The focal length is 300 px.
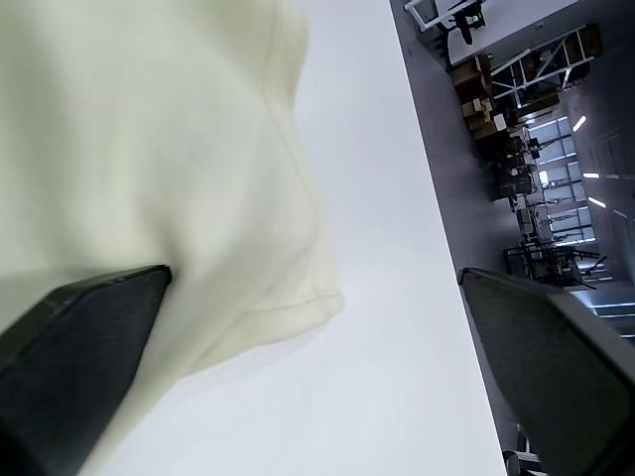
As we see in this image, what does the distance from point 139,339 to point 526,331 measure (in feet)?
0.313

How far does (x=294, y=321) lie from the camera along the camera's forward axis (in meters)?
0.140

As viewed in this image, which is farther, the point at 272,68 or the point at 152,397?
the point at 272,68

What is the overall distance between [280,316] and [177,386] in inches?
1.96

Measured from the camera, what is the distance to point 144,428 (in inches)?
3.42

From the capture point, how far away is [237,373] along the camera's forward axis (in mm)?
113

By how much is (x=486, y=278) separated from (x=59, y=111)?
0.127 m

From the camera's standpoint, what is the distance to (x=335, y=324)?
0.168m

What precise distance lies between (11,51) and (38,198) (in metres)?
0.040

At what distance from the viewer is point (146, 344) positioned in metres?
0.086

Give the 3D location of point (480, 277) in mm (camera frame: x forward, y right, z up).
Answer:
(85, 47, -6)

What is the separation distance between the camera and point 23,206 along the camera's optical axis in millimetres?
74

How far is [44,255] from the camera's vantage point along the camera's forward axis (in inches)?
3.03

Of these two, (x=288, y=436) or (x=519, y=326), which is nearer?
(x=519, y=326)

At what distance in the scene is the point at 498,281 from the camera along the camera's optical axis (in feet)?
0.252

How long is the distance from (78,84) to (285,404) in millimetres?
135

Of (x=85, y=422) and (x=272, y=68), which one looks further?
(x=272, y=68)

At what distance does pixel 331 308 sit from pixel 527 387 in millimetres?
108

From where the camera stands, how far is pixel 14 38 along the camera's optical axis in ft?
0.252

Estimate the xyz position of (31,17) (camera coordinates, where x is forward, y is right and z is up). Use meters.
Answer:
(0.080, -0.080, 0.066)

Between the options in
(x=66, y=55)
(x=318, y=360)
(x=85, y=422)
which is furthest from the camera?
(x=318, y=360)

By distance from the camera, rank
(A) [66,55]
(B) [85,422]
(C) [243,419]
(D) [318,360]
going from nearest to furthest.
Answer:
(B) [85,422] < (A) [66,55] < (C) [243,419] < (D) [318,360]

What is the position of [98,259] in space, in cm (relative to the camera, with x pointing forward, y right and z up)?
(7.9, -5.7, -0.1)
